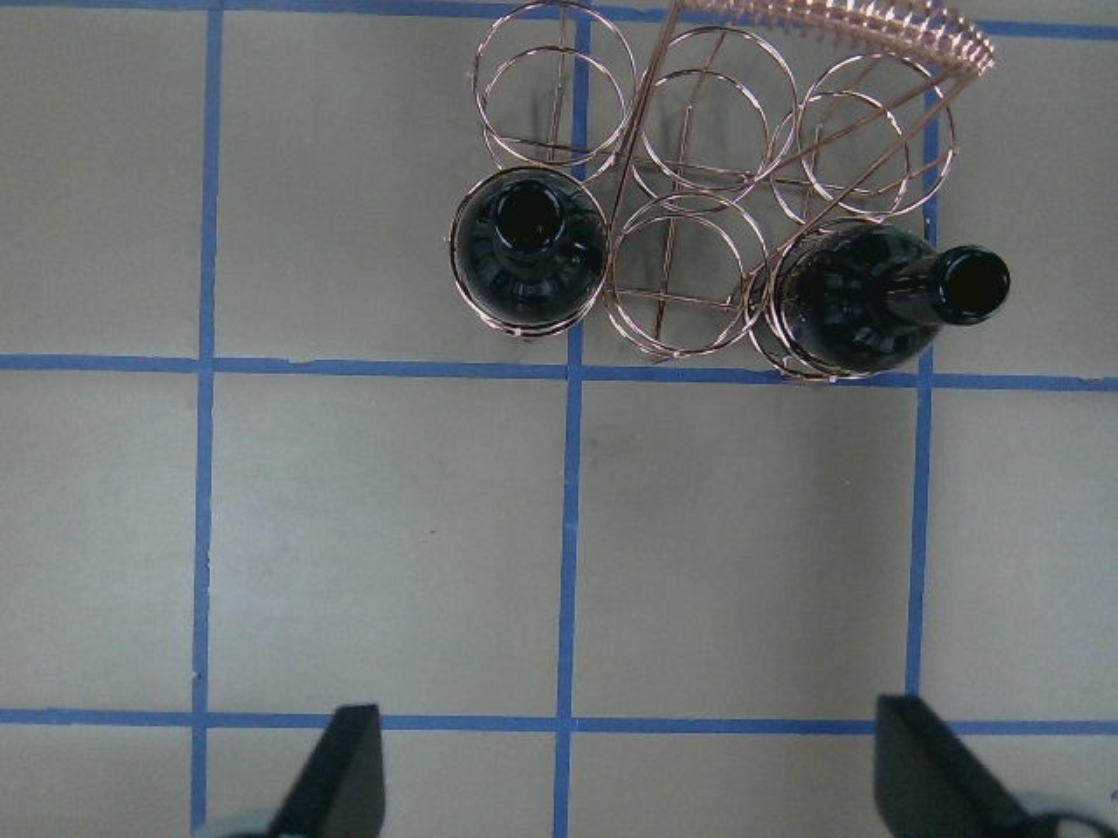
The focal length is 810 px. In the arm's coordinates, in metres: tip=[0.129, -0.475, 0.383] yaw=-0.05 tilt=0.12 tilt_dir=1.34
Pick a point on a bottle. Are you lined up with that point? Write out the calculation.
Bottle: pixel (530, 226)
Spot straight below the gripper: (571, 521)
Gap right in the picture: about -0.019 m
Gap up in the picture: about 0.130 m
Picture right, in the arm's axes = (cos(yaw), sin(yaw)) = (cos(-0.05), sin(-0.05)) = (0.999, -0.050)
Picture up, in the arm's axes = (-sin(yaw), cos(yaw)) = (0.050, 0.999)
Move = gap right * picture right + gap up * picture up = -0.019 * (0.999, -0.050) + 0.130 * (0.050, 0.999) = (-0.012, 0.131) m
New position = tip + move = (0.129, -0.475) + (-0.012, 0.131) = (0.117, -0.344) m
Length of the move = sqrt((-0.012)^2 + 0.131^2) = 0.132 m
Lined up (within 0.02 m)? 0.132 >= 0.02, so no
